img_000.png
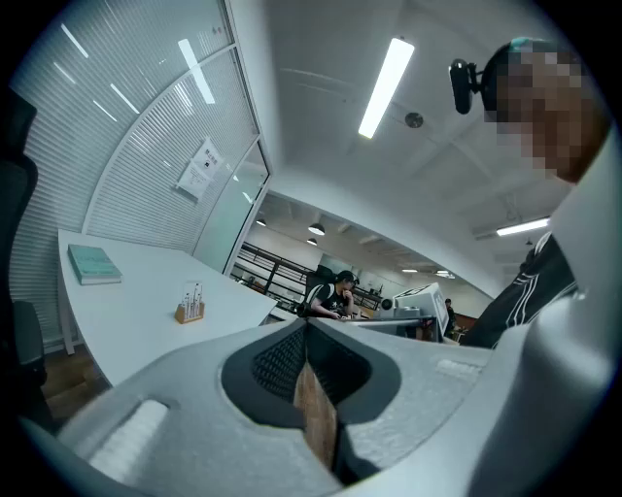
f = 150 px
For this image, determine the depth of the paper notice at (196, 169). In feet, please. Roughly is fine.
3 ft
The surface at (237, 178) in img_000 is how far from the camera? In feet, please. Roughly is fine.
5 ft
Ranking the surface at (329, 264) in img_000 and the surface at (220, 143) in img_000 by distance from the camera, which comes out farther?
The surface at (329, 264) in img_000
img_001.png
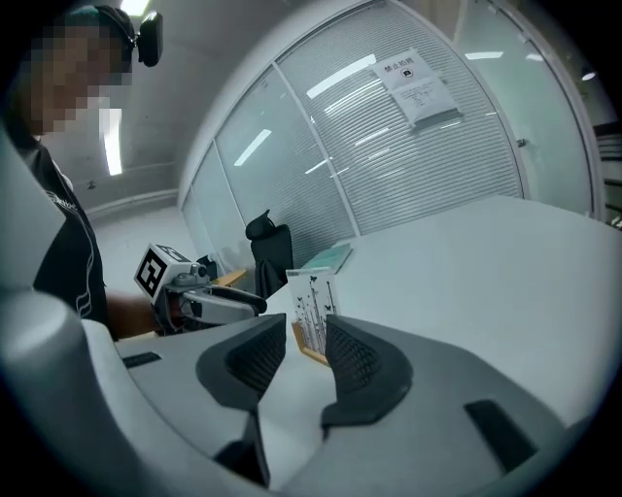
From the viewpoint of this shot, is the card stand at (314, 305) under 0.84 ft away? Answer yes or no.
Yes
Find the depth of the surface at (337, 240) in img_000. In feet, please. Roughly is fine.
16 ft
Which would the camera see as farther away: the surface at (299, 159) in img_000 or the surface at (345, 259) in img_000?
The surface at (345, 259) in img_000
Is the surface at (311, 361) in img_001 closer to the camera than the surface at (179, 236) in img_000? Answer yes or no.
Yes
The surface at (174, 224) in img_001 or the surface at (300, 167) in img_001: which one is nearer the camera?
The surface at (300, 167) in img_001
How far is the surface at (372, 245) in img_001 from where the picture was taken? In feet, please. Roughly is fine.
2 ft
